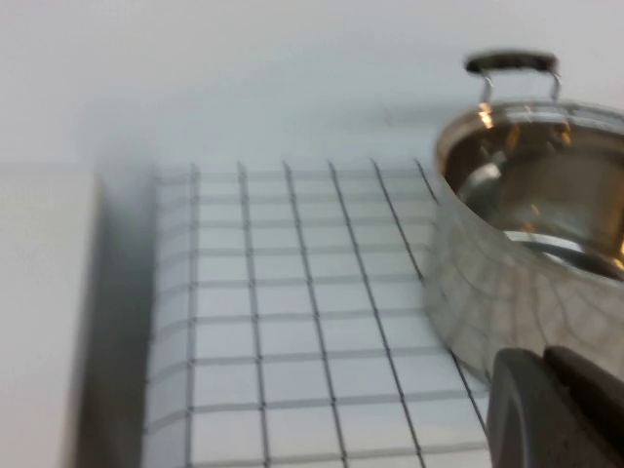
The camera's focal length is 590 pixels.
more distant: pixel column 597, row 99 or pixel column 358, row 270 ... pixel column 597, row 99
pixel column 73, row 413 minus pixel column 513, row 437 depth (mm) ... 320
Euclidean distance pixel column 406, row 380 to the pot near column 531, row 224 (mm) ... 214
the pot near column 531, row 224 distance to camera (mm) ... 545
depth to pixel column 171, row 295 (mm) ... 495
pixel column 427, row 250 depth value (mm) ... 549
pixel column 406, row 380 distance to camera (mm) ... 427
